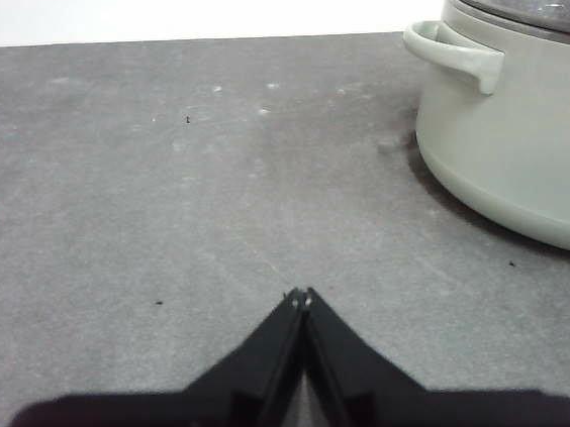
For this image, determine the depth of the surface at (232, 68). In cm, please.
I'd say 59 centimetres.
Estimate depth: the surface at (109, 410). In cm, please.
The depth is 6 centimetres.
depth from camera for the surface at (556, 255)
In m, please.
Looks like 0.29 metres.
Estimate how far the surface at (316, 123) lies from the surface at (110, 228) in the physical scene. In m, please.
About 0.22 metres.
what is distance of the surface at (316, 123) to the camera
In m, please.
Approximately 0.45 metres.
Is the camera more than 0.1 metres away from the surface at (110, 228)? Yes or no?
yes
